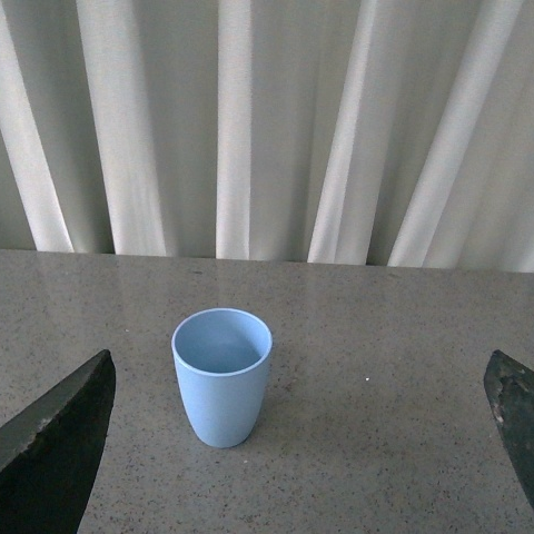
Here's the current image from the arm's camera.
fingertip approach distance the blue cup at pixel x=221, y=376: 15.4 centimetres
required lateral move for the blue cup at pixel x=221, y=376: left
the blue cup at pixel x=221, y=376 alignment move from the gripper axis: 3.1 centimetres to the left / 14.7 centimetres down
